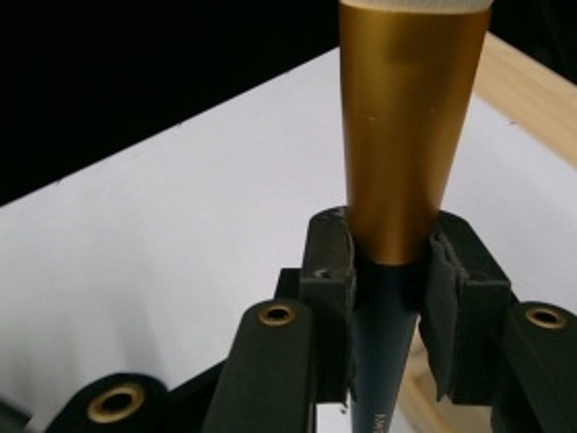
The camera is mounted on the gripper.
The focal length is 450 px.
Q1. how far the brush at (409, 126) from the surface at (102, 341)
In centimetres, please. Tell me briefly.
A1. Close to 33.5 cm.

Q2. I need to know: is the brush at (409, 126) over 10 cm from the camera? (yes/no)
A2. no

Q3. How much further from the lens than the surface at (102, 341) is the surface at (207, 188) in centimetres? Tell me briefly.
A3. Something like 6.1 cm.

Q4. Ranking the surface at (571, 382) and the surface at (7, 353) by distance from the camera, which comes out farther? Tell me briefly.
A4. The farther one is the surface at (7, 353).

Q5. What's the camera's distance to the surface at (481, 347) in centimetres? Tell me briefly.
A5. I'd say 7.2 cm.

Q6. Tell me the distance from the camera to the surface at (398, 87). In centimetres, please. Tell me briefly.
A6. I'd estimate 6.3 cm.

